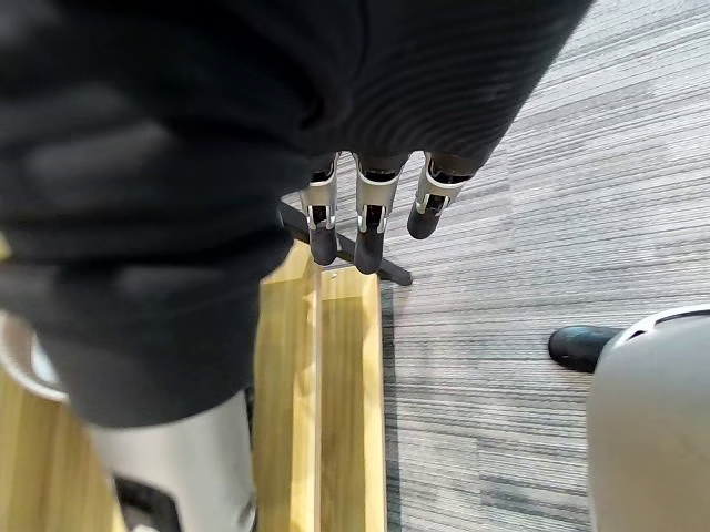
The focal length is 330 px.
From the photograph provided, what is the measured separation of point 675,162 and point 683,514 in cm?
51.3

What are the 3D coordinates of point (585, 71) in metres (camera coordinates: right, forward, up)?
(0.374, 0.519, 0.327)

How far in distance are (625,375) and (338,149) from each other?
169 mm

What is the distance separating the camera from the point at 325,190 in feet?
0.404

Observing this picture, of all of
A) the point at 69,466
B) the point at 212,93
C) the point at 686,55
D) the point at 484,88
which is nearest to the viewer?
the point at 212,93

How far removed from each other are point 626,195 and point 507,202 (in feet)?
0.502

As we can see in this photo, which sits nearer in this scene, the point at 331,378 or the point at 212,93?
the point at 212,93

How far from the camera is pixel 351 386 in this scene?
1.787 ft

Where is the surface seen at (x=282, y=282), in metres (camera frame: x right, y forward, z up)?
(-0.082, 0.426, -0.004)

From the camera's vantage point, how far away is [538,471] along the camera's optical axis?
0.475 metres

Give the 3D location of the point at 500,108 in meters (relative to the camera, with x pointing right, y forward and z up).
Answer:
(0.031, 0.067, 0.034)

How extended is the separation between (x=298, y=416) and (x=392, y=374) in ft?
0.861

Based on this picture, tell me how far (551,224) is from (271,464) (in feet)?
1.695

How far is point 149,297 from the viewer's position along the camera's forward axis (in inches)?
1.75

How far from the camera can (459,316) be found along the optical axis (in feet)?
1.853

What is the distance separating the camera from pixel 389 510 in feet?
1.890

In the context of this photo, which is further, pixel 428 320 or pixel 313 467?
pixel 428 320

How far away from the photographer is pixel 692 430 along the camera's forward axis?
123mm

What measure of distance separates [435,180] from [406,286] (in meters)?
0.514

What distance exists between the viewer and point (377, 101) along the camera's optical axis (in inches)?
2.37

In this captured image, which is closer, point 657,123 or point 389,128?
point 389,128

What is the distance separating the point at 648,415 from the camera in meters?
0.138

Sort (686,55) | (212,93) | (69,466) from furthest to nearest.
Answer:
(686,55) > (69,466) > (212,93)
